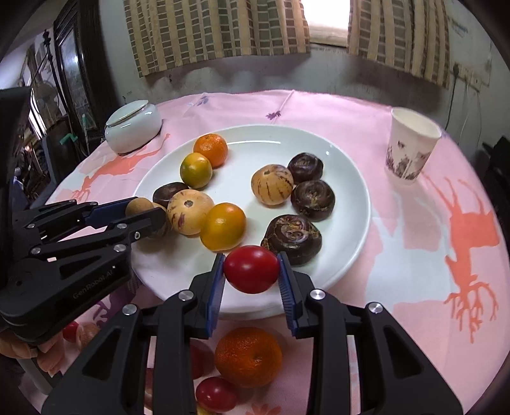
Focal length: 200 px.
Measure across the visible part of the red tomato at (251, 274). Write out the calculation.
Real size ~ 2.8 cm
Endpoints: (251, 245), (251, 294)
Apparent size = 294 - 245 = 49 px
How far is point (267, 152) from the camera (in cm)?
25.5
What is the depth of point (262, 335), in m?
0.105
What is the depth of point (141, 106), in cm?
31.4
